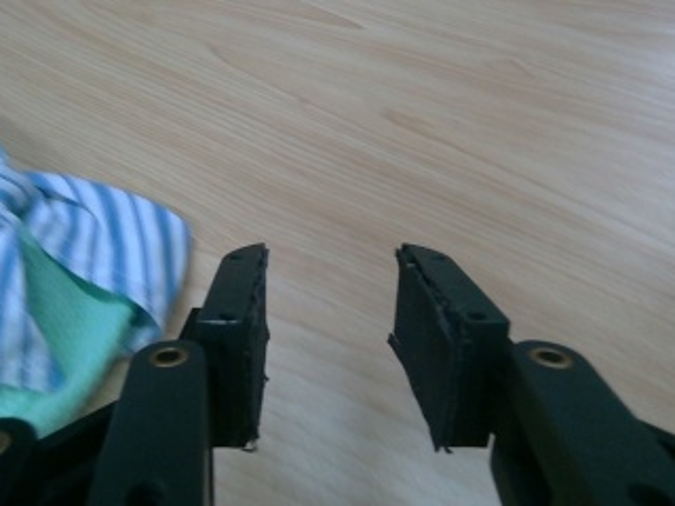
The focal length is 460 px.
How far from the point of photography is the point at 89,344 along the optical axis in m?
0.123

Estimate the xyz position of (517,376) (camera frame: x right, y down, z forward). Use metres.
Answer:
(0.026, 0.018, 0.069)

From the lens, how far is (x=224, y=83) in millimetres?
200

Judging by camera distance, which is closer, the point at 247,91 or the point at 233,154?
the point at 233,154

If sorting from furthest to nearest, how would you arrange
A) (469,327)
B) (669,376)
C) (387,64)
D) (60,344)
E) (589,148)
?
1. (387,64)
2. (589,148)
3. (669,376)
4. (60,344)
5. (469,327)

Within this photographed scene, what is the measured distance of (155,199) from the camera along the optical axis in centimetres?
16.4

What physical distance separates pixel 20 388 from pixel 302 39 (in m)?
0.189

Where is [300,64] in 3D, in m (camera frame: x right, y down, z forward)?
(-0.017, -0.087, 0.211)

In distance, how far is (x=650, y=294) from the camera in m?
0.159

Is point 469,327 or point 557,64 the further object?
point 557,64

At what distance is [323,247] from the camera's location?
0.158m

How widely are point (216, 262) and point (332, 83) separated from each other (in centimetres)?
10.3

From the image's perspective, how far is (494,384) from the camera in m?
0.077

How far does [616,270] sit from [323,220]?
101mm

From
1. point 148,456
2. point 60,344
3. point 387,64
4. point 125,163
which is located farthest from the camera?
point 387,64

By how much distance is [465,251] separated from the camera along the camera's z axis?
162 millimetres

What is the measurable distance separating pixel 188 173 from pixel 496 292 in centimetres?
11.8

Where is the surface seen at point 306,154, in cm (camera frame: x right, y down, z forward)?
(-1.2, -3.9, 18.1)

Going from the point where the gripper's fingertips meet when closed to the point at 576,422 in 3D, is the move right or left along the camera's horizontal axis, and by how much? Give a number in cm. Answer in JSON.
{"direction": "right", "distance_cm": 3.1}

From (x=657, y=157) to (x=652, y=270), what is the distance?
0.057 meters

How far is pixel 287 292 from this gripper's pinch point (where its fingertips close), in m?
0.039

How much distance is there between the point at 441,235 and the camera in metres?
0.165

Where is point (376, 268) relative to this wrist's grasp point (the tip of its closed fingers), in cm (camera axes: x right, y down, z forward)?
(1.5, -0.1, 4.3)

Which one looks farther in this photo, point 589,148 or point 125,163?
point 589,148

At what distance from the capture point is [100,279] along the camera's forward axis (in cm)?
13.0

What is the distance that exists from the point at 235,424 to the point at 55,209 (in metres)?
0.107

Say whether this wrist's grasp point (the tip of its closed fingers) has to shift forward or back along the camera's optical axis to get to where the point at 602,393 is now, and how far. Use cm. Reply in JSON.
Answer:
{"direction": "back", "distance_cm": 4.8}
